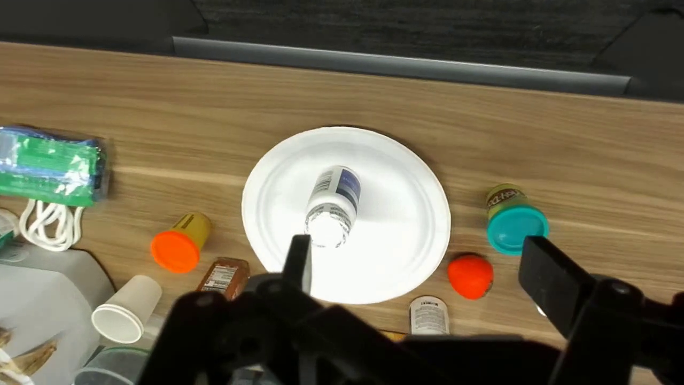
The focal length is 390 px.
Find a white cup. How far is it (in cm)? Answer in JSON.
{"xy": [131, 307], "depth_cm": 47.0}
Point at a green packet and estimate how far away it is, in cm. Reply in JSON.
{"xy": [51, 166], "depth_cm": 40.2}
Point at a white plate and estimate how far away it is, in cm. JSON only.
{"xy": [398, 224], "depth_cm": 42.1}
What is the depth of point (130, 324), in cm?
49.1
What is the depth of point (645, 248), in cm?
39.7
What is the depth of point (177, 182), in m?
0.43
